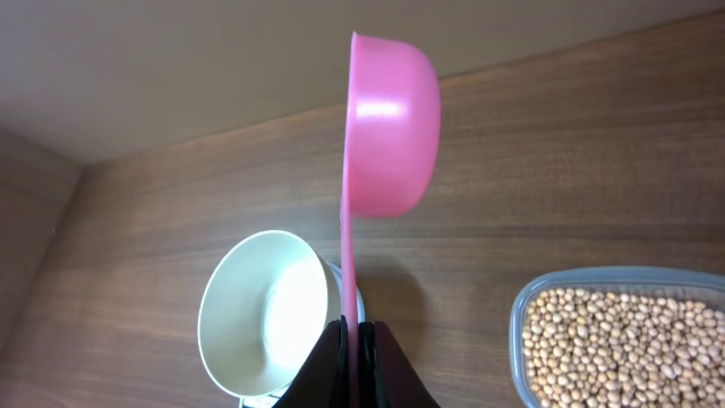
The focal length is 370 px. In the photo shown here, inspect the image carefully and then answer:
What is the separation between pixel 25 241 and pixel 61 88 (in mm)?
422

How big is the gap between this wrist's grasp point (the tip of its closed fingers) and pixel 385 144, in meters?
0.06

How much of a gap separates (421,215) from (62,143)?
863mm

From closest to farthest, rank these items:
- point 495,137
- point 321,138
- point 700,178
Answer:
point 700,178
point 495,137
point 321,138

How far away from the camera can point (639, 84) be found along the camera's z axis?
38.5 cm

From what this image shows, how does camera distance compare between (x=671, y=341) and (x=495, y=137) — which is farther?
(x=495, y=137)

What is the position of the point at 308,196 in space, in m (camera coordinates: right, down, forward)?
(-0.074, -0.010, 0.542)

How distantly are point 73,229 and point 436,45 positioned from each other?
2.927ft

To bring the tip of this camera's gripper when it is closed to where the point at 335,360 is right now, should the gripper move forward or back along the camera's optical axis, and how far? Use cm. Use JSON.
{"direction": "back", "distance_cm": 2.5}

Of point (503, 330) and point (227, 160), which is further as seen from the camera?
point (227, 160)

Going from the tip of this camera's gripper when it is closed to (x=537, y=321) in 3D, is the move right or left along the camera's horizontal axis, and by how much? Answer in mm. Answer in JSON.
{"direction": "right", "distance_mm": 141}

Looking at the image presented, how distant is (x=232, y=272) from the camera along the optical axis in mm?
427

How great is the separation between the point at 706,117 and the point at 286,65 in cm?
48.3

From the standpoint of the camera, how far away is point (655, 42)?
0.39m

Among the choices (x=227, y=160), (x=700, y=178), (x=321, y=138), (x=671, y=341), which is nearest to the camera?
(x=671, y=341)

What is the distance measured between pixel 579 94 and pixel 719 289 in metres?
0.25

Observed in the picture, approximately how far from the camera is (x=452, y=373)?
0.36 meters

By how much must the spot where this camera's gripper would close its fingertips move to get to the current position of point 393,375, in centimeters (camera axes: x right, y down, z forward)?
(0.6, -0.5, -3.0)

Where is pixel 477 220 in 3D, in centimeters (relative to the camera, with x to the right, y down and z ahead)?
(13.3, 1.9, 41.0)

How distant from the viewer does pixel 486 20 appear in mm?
420

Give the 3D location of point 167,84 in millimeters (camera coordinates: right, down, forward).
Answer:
(-311, -193, 592)

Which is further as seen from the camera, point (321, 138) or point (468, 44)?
point (321, 138)

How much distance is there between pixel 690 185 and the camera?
1.083ft

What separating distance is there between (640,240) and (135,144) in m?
0.90

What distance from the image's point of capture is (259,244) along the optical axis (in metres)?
0.42

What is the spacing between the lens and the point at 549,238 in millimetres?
368

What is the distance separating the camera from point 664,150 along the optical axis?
35.1cm
